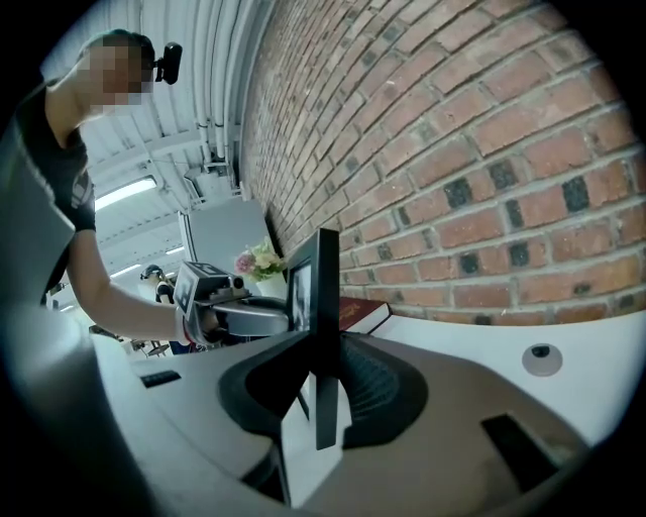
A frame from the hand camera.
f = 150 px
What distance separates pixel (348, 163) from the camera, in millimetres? Somewhere near 358 millimetres.
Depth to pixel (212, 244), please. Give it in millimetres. Close to 825 millimetres.
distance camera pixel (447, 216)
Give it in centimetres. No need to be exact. Roughly 21 centimetres.
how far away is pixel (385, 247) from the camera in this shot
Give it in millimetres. Pixel (385, 247) sits about 348 millimetres away.
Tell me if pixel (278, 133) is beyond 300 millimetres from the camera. yes
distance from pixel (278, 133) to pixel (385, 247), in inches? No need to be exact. Close to 29 inches.
